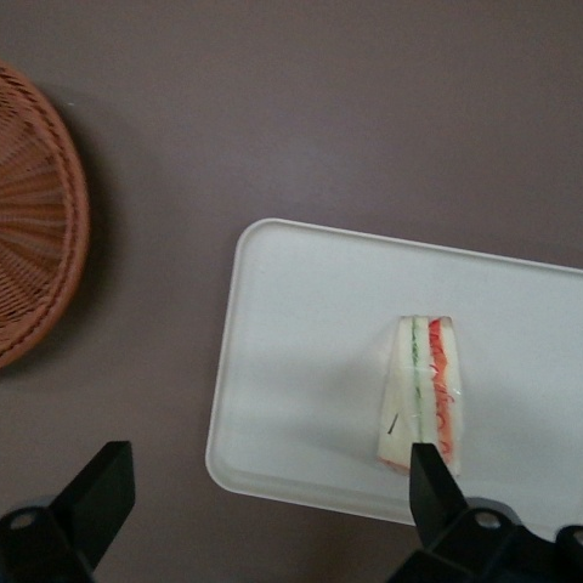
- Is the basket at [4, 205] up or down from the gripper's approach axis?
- The gripper should go up.
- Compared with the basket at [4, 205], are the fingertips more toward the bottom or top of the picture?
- The fingertips are nearer the bottom of the picture than the basket at [4, 205].
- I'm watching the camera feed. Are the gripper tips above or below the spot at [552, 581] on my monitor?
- The gripper tips appear above the spot at [552, 581] in the image.
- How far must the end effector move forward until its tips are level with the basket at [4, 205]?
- Estimated 0.295 m.
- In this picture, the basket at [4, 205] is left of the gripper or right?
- Hmm, left.
